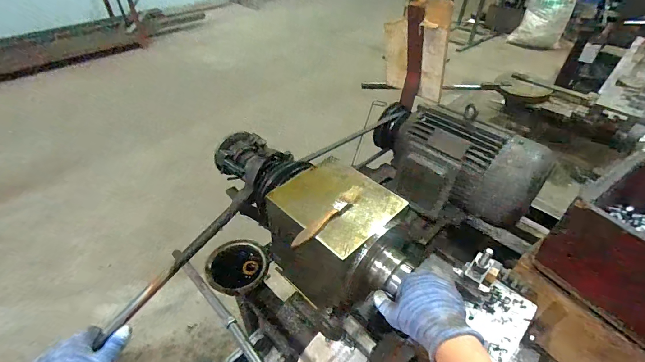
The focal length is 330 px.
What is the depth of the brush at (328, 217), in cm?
48.3
